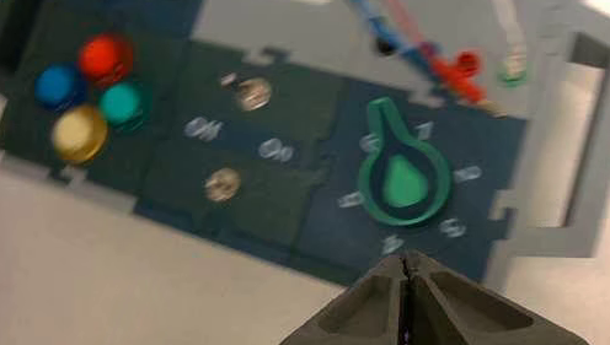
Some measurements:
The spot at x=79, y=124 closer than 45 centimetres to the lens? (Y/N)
Y
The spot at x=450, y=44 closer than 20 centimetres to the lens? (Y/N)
N
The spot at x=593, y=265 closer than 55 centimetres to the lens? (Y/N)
Y
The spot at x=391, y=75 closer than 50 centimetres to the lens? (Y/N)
Y
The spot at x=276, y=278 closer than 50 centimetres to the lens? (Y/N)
Y
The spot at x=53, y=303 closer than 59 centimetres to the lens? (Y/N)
Y
